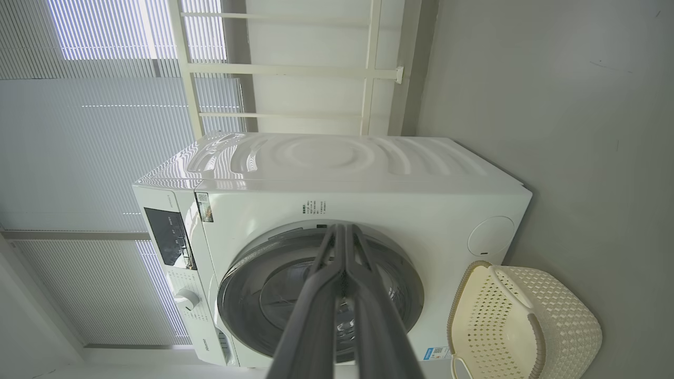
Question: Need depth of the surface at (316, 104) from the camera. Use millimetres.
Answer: 1255 millimetres

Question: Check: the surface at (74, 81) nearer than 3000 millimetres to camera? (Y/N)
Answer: Y

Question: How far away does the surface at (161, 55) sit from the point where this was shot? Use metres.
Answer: 1.176 metres

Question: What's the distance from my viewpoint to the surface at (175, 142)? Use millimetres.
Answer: 1350 millimetres

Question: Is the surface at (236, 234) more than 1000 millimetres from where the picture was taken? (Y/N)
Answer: N

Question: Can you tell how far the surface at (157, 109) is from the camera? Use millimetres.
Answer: 1271 millimetres

